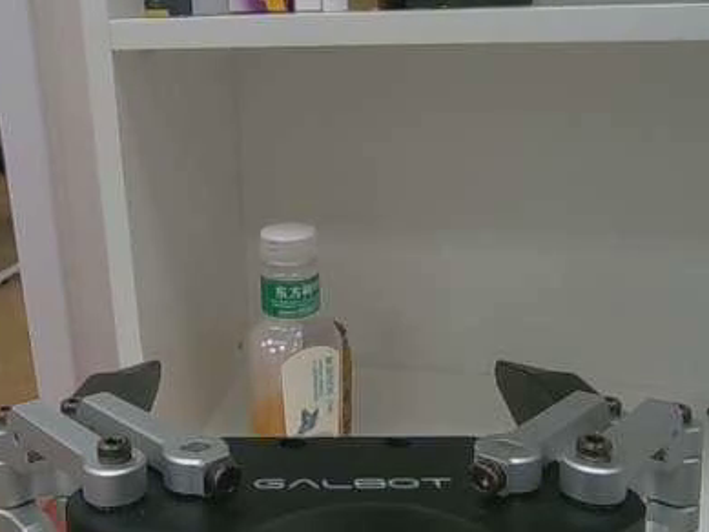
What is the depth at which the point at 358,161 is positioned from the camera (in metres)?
0.661

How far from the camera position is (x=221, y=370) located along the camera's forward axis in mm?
653

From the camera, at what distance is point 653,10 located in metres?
0.362

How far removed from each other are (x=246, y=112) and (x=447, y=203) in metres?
0.204

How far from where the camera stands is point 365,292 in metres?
0.705

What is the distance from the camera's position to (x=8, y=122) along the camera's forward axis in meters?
0.690

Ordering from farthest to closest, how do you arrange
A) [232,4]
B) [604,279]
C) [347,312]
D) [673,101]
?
[347,312] > [604,279] > [673,101] > [232,4]

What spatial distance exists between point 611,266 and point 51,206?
551 millimetres

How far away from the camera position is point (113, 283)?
18.26 inches

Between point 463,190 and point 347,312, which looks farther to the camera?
point 347,312

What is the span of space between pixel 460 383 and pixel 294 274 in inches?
11.05

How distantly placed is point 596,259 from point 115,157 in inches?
16.97

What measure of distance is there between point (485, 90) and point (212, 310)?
304 millimetres

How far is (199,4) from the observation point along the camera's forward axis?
0.474 m

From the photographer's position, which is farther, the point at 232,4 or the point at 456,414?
the point at 456,414

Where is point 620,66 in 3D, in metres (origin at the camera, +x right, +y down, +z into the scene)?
(0.219, -0.166, 0.599)

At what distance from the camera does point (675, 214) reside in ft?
2.080

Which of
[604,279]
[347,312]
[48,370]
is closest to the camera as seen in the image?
[604,279]

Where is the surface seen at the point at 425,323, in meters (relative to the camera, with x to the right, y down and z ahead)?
(0.067, 0.054, 0.706)

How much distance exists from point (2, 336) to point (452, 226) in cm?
228.7

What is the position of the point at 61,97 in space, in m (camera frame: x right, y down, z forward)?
(-0.294, -0.169, 0.686)

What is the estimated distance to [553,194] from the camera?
644 millimetres

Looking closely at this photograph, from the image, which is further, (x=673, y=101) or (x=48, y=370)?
(x=48, y=370)
